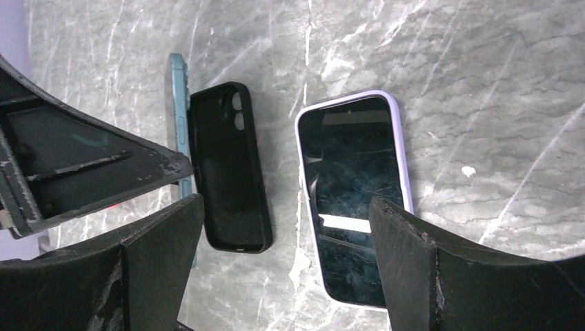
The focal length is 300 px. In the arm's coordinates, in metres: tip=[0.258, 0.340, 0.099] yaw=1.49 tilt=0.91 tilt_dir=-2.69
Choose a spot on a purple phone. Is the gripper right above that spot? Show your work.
Purple phone: at (355, 200)
Where the gripper would land: (347, 180)
Error right in the picture ≈ 0.006 m
Error up in the picture ≈ -0.014 m
Picture right, in the arm's axes = (cos(yaw), sin(yaw)) = (cos(1.49), sin(1.49)) = (0.081, 0.997)
Picture up, in the arm's axes = (-sin(yaw), cos(yaw)) = (-0.997, 0.081)
Move = error right × picture right + error up × picture up = 0.006 × (0.081, 0.997) + (-0.014) × (-0.997, 0.081) = (0.014, 0.005) m
Target = tip + move = (0.258, 0.340) + (0.014, 0.005) = (0.272, 0.345) m
Distance to move = √(0.014² + 0.005²) = 0.015 m
Lined up (within 0.02 m)? 0.015 < 0.02, so yes
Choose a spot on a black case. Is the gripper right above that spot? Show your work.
Black case: at (231, 165)
Where the gripper would land: (347, 180)
Error right in the picture ≈ -0.113 m
Error up in the picture ≈ 0.002 m
Picture right, in the arm's axes = (cos(yaw), sin(yaw)) = (cos(1.49), sin(1.49)) = (0.081, 0.997)
Picture up, in the arm's axes = (-sin(yaw), cos(yaw)) = (-0.997, 0.081)
Move = error right × picture right + error up × picture up = -0.113 × (0.081, 0.997) + 0.002 × (-0.997, 0.081) = (-0.011, -0.112) m
Target = tip + move = (0.258, 0.340) + (-0.011, -0.112) = (0.247, 0.228) m
Distance to move = √((-0.011)² + (-0.112)²) = 0.113 m
Lined up (within 0.02 m)? 0.113 ≥ 0.02, so no
